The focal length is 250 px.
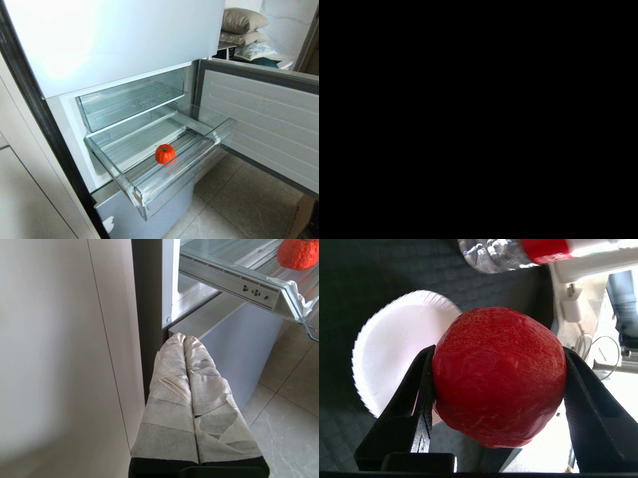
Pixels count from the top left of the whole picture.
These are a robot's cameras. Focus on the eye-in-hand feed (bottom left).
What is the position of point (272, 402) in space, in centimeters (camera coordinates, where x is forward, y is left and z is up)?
(119.9, -54.2, -21.2)

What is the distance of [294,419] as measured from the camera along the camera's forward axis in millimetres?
1139

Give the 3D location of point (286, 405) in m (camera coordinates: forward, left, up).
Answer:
(1.187, -0.600, -0.225)

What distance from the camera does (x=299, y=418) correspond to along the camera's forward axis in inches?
44.90

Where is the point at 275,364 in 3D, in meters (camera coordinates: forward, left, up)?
(1.350, -0.622, -0.030)

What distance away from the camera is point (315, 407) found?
1175 mm

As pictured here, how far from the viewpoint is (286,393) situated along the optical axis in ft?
4.037

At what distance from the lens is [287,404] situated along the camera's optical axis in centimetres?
119.0

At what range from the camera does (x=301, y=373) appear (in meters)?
1.302

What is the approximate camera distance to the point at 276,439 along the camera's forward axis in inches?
42.77

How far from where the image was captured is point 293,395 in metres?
1.223

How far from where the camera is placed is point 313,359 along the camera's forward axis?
136.3 centimetres
